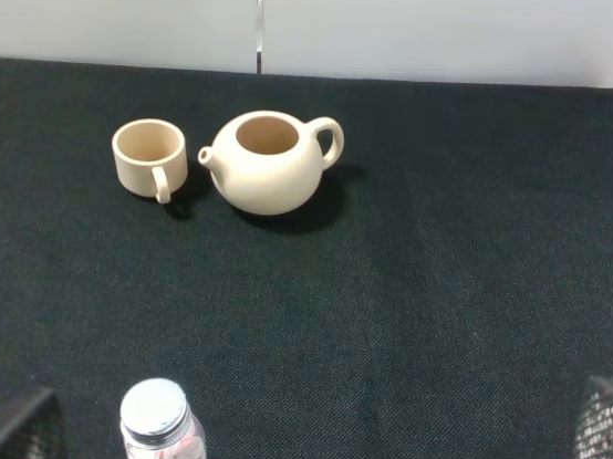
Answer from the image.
**Question:** Before I do anything, I need to know how wide the small cup is. A rough figure will do.
**Answer:** 5 centimetres

**Question:** Does a 5 centimetres opening suffice to grasp the teapot across its width?
**Answer:** No.

**Question:** Give an estimate of the distance between the white-capped bottle at pixel (164, 435) and the teapot at pixel (265, 160). A rough figure will do.
**Answer:** Straight line: 23 centimetres.

**Question:** Which is farther away in this picture, the teapot or the white-capped bottle?
**Answer:** The teapot lies farther out.

**Question:** Give me the depth of the small cup. A rough figure will do.
**Answer:** That's 55 centimetres.

